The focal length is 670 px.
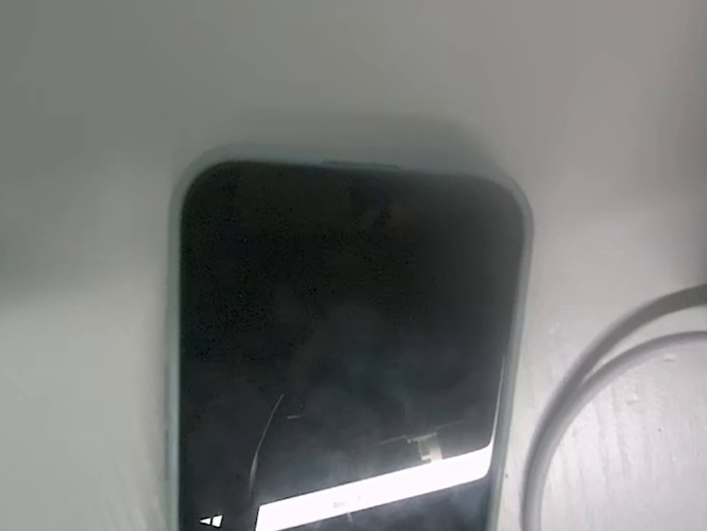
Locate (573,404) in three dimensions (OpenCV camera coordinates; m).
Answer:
(0.052, 0.031, 0.158)

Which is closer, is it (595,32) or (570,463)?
(595,32)

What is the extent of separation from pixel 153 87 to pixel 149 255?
0.032 m

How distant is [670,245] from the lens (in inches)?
5.95

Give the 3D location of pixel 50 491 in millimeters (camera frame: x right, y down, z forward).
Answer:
(-68, 48, 150)

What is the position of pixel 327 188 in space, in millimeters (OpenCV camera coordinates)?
(-5, -14, 129)

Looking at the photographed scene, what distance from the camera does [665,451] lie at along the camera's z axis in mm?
164

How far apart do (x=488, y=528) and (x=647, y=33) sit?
0.356 ft

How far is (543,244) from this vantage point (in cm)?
14.8

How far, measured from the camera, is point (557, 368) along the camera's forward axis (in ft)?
0.511

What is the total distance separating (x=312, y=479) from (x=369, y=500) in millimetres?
14

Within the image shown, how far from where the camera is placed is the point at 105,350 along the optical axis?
14.4 centimetres

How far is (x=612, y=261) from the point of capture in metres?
0.151

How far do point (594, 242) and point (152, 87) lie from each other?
0.327 ft

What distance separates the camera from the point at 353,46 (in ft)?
0.441

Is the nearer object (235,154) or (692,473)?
(235,154)

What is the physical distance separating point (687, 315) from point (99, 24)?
0.463 feet

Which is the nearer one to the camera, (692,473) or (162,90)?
(162,90)

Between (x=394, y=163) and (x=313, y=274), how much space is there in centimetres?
2.8

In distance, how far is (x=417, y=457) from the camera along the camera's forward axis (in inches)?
5.77

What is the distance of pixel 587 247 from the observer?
0.490 feet
